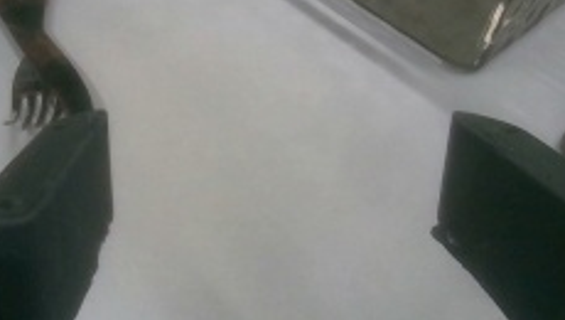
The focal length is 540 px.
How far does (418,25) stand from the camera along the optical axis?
0.250m

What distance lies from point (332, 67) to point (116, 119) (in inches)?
3.98

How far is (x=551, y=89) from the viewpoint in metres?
0.249

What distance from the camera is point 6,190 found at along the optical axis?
68 millimetres

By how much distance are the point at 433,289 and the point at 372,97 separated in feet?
0.286

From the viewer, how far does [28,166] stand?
74mm

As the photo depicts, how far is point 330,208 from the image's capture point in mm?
206

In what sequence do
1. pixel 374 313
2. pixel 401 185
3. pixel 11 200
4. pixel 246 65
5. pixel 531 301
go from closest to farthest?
pixel 11 200 < pixel 531 301 < pixel 374 313 < pixel 401 185 < pixel 246 65

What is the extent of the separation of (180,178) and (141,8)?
10.9 centimetres

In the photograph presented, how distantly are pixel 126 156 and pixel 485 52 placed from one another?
0.532 feet

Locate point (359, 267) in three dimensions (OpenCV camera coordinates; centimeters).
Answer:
(2.6, 3.7, 19.4)

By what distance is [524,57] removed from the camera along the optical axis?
0.852ft

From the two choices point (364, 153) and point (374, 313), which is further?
point (364, 153)

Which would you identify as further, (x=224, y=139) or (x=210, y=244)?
(x=224, y=139)

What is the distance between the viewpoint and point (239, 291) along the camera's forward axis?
0.609 feet

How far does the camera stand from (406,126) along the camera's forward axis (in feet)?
0.759

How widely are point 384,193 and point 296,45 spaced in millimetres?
88

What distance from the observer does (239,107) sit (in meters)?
0.232

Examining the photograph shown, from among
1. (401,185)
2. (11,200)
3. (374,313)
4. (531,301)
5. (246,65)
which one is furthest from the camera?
(246,65)

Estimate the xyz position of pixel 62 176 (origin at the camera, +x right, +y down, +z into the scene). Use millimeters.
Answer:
(-31, 2, 72)

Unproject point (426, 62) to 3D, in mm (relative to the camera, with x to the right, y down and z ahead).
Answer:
(66, -46, 254)

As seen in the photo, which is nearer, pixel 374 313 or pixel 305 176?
pixel 374 313
